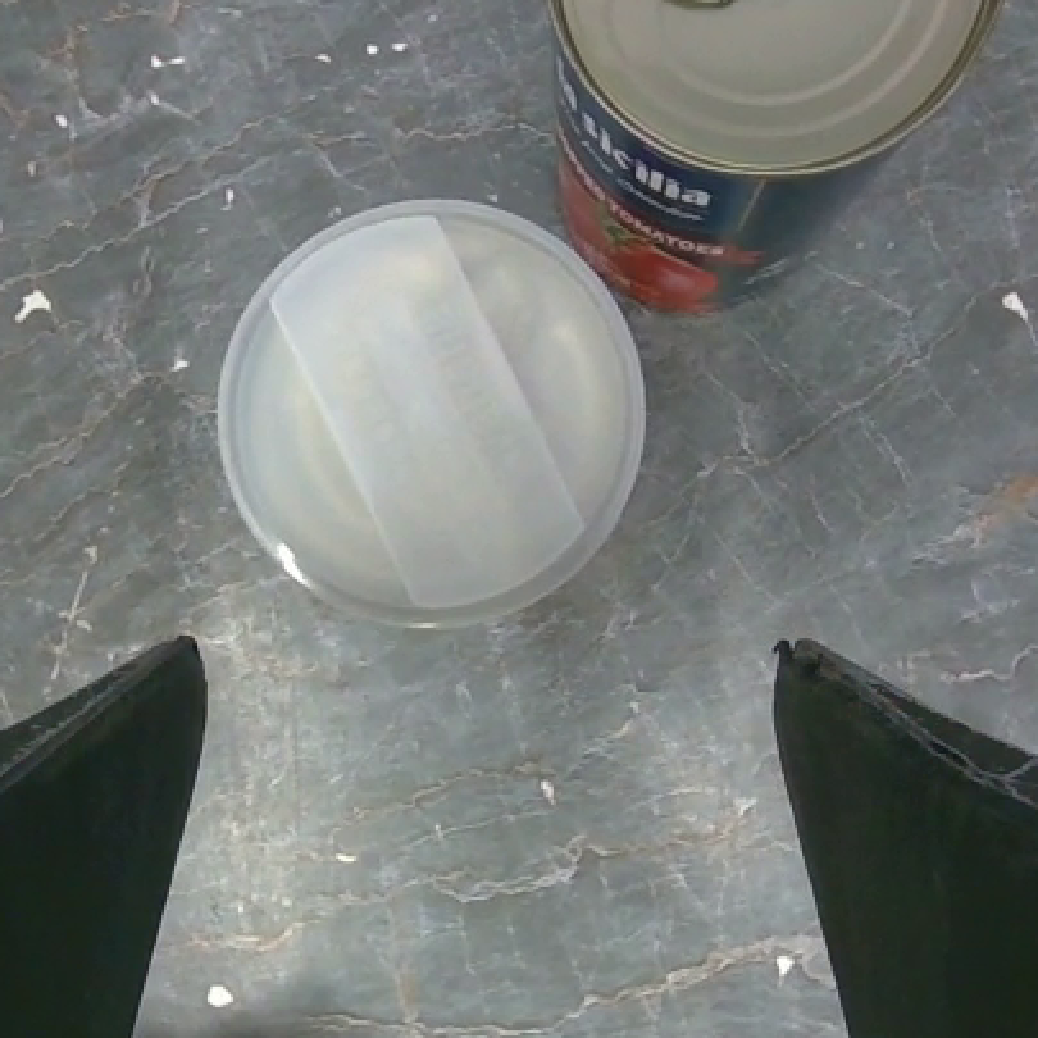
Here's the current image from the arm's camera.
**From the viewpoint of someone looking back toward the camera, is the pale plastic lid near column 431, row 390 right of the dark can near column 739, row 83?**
Yes.

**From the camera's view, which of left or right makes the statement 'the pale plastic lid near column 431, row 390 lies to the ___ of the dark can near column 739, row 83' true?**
Left.

